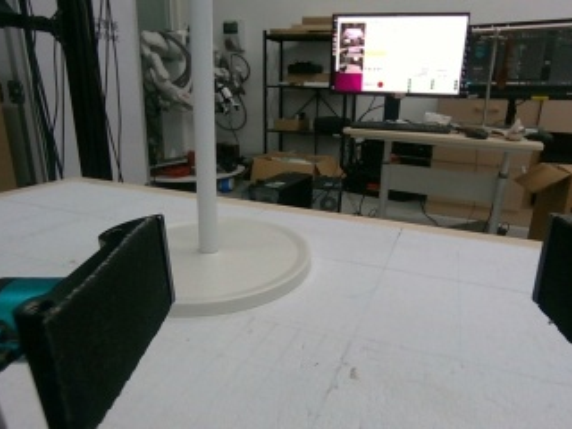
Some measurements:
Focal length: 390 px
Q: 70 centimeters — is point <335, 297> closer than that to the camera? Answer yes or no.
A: Yes
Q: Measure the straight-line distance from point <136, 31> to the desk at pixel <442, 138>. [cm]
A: Approx. 196.2 centimeters
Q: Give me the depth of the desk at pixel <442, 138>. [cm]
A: Approx. 151.1 centimeters
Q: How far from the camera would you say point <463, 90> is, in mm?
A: Approx. 1730 millimeters
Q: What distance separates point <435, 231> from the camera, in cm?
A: Approx. 49.5 centimeters
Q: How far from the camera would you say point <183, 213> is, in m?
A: Approx. 0.563 meters
